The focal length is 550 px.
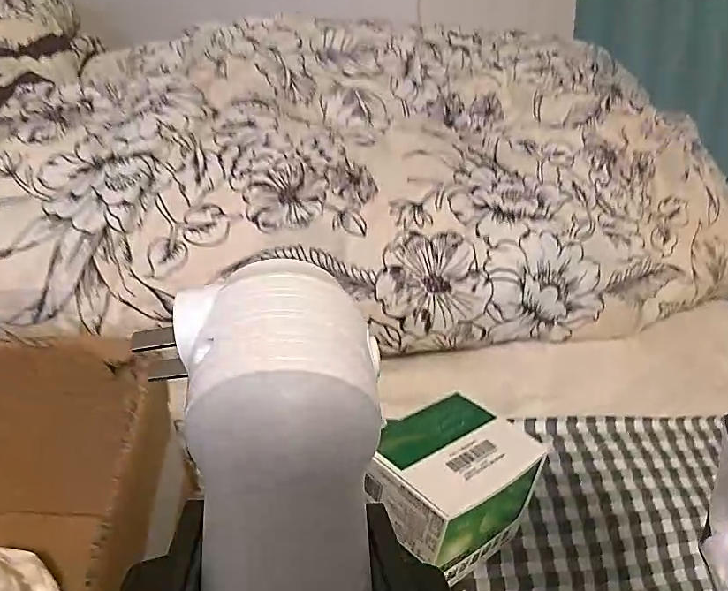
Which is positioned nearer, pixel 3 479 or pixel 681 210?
pixel 3 479

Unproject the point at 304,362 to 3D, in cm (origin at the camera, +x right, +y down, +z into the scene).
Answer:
(-1.1, 1.3, 10.4)

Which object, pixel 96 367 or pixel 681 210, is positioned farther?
pixel 681 210

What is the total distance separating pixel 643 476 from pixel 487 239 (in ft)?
0.790

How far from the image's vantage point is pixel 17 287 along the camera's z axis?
1.264 feet

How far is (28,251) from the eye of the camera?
15.29 inches

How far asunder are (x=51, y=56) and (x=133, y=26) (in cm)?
45.6

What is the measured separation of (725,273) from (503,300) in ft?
1.091

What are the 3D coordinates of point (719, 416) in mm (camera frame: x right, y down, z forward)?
(340, 96, 426)

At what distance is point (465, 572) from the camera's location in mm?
292

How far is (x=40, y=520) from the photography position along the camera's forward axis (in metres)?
0.301

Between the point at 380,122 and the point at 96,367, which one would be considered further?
the point at 380,122

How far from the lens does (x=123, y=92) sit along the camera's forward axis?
0.528 m

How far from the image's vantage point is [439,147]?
21.41 inches

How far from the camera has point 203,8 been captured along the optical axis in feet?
3.245

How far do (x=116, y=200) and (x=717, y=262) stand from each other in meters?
0.639

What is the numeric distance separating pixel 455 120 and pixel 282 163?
277 mm

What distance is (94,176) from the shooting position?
421 mm

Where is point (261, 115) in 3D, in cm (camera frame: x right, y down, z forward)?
(-9.3, -17.6, 50.2)

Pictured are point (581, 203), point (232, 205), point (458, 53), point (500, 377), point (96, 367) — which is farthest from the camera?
point (458, 53)

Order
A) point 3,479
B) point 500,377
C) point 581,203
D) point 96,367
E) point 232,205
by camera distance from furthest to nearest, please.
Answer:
1. point 581,203
2. point 500,377
3. point 232,205
4. point 3,479
5. point 96,367

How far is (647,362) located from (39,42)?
83.9cm

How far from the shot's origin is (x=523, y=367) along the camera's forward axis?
1.604ft
